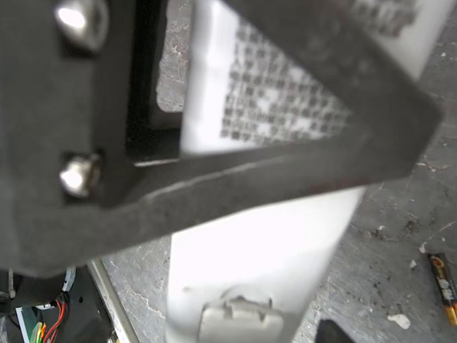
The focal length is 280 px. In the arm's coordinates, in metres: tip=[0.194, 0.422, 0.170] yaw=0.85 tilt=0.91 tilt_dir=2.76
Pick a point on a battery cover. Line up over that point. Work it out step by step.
Battery cover: at (236, 341)
Where the gripper would land: (209, 331)
Gap right in the image ≈ 0.010 m
Gap up in the image ≈ -0.002 m
Image right, in the arm's axes = (cos(yaw), sin(yaw)) = (cos(0.85), sin(0.85)) = (0.660, 0.751)
Image up, in the arm's axes = (-sin(yaw), cos(yaw)) = (-0.751, 0.660)
Move = gap right × image right + gap up × image up = 0.010 × (0.660, 0.751) + (-0.002) × (-0.751, 0.660) = (0.008, 0.006) m
Target = tip + move = (0.194, 0.422) + (0.008, 0.006) = (0.202, 0.428) m
Length of the move = √(0.008² + 0.006²) = 0.010 m
Lined up to begin with (within 0.02 m)? 0.010 < 0.02, so yes
